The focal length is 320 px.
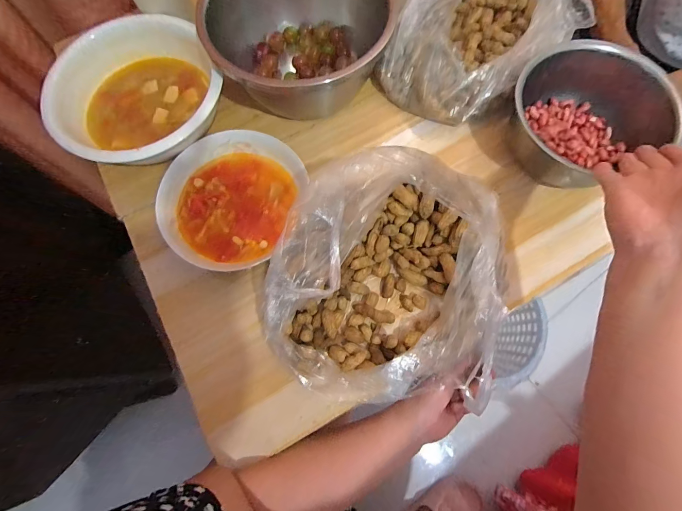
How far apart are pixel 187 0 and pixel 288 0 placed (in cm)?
16.8

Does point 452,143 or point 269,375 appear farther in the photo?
point 452,143

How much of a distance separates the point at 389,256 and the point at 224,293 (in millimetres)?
209

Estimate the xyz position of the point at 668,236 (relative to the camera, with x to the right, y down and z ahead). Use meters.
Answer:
(0.221, -0.013, 0.215)

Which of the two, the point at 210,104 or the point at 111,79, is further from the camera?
the point at 111,79

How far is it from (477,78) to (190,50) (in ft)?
1.33

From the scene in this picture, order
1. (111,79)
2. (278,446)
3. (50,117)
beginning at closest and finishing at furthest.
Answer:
(278,446) → (50,117) → (111,79)

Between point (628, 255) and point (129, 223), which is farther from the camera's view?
point (129, 223)

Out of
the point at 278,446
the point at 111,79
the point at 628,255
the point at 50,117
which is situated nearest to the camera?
the point at 628,255

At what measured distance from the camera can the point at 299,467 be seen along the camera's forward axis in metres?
0.34

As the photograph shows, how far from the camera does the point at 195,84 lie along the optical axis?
1.455 feet

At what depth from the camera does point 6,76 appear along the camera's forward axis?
52.1 centimetres

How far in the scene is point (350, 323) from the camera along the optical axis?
1.205ft

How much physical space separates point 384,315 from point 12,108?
700 millimetres

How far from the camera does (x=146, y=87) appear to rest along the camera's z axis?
1.450 ft

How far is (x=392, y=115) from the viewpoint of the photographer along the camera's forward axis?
459mm

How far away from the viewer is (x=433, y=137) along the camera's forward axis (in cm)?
44.4

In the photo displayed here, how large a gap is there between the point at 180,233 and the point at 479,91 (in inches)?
16.57

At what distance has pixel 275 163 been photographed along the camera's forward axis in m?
0.41

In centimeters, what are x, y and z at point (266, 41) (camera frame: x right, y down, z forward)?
(-11.1, -31.8, 47.4)

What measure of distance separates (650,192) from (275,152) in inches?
14.62

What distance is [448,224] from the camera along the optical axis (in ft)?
1.15

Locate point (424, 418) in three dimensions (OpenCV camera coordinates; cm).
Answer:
(9.3, 18.0, 35.2)
